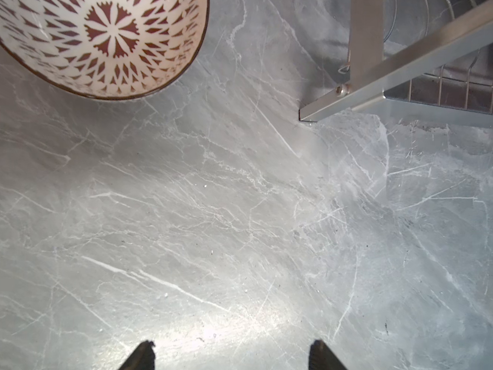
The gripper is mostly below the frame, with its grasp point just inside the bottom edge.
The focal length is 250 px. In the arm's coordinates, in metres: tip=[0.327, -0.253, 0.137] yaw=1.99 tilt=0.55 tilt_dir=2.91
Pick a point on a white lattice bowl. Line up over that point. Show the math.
White lattice bowl: at (109, 43)
Spot straight below the gripper: (183, 271)
Offset right in the image ~ -0.049 m
Offset up in the image ~ 0.154 m
Image right, in the arm's axes = (cos(yaw), sin(yaw)) = (cos(1.99), sin(1.99)) = (-0.407, 0.913)
Image up, in the arm's axes = (-sin(yaw), cos(yaw)) = (-0.913, -0.407)
Move = offset right * image right + offset up * image up = -0.049 * (-0.407, 0.913) + 0.154 * (-0.913, -0.407) = (-0.121, -0.107) m
Goal = tip + move = (0.327, -0.253) + (-0.121, -0.107) = (0.206, -0.360) m
Length of the move = sqrt((-0.121)**2 + (-0.107)**2) = 0.162 m
Lined up already (within 0.02 m)? 0.162 >= 0.02, so no
